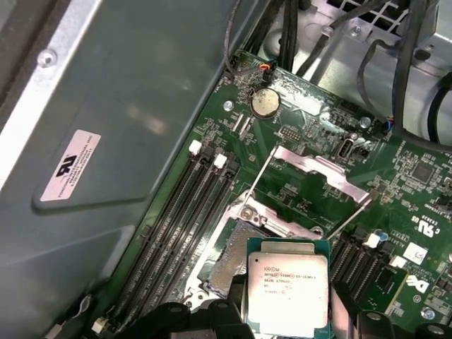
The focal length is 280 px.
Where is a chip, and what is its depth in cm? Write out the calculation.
Pixel: (422, 172)
Opposite edges: (418, 180), (426, 164)
Size in pixels = sqrt((426 - 418)^2 + (180 - 164)^2) = 18 px
True size ≈ 1.3 cm
Distance from the camera = focal length * true size / size in pixels = 280 * 1.3 / 18 = 20.2 cm
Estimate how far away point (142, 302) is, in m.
0.21
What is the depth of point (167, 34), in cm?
12.2
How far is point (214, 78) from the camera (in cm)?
21.1
